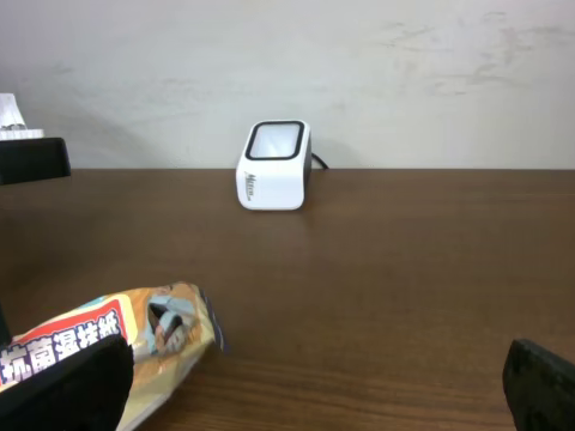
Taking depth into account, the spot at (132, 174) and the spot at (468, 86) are 57 centimetres apart.
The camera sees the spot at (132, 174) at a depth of 71 centimetres.
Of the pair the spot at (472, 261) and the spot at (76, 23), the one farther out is the spot at (76, 23).
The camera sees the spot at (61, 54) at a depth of 65 centimetres.
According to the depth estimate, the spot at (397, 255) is 41 centimetres from the camera.
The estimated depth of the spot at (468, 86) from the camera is 53 centimetres.
